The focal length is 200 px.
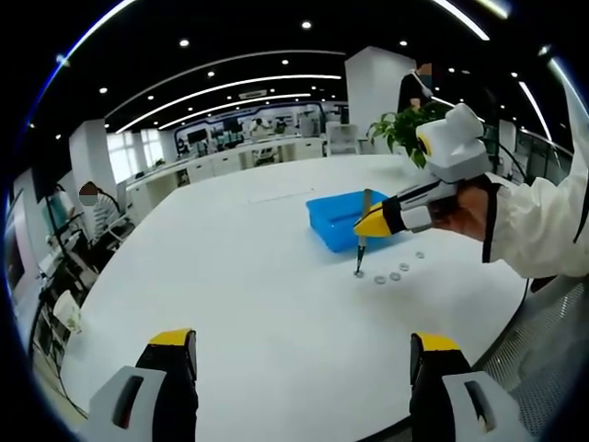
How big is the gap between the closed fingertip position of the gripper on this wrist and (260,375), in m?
0.106

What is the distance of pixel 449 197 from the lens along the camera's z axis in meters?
0.154

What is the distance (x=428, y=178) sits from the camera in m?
0.205

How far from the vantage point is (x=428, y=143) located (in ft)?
0.494

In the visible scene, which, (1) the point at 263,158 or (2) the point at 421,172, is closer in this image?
(2) the point at 421,172

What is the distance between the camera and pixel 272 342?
196mm

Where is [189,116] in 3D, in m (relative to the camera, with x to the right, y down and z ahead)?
(-3.370, -3.530, 4.038)

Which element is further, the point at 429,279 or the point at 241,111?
the point at 241,111

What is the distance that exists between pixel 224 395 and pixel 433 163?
1.072 ft

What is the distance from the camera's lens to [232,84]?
129.81 inches

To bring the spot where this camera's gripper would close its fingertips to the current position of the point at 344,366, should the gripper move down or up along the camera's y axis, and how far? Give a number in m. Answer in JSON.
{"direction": "down", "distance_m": 0.071}

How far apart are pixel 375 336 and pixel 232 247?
300 millimetres

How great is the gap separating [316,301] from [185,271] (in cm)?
25.0

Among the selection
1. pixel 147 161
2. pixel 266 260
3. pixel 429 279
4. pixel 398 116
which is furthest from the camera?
pixel 147 161

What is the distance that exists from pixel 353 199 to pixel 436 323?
304 millimetres

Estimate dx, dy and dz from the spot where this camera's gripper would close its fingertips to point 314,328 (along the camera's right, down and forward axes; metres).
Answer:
(0.007, 0.046, 0.093)

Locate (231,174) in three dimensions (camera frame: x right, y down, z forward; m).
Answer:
(-0.410, -0.354, 0.977)

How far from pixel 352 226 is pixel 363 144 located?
303.8 cm

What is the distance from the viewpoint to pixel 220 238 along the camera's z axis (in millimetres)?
398

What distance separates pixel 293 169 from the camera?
86.6 cm

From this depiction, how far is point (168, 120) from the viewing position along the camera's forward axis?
3928 millimetres

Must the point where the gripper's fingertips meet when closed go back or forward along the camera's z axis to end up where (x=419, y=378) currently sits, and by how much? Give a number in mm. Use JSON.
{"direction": "back", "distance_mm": 59}

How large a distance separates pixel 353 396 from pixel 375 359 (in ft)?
0.154

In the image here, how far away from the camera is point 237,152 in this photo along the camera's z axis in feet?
7.818

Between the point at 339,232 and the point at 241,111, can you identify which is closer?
the point at 339,232

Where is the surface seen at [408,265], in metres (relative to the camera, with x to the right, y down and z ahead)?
(0.164, 0.043, 0.278)

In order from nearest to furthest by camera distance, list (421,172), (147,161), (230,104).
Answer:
1. (421,172)
2. (147,161)
3. (230,104)
